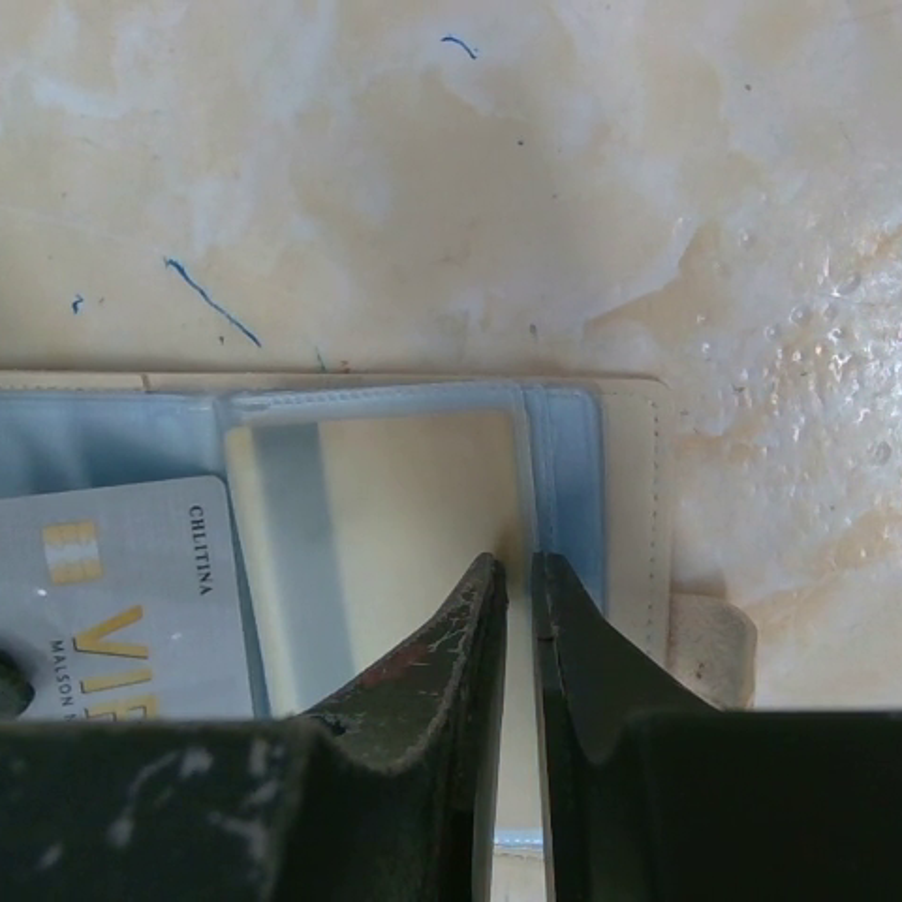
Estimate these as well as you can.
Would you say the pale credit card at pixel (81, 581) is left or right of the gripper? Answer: Left
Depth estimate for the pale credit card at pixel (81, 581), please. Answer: 14.5cm
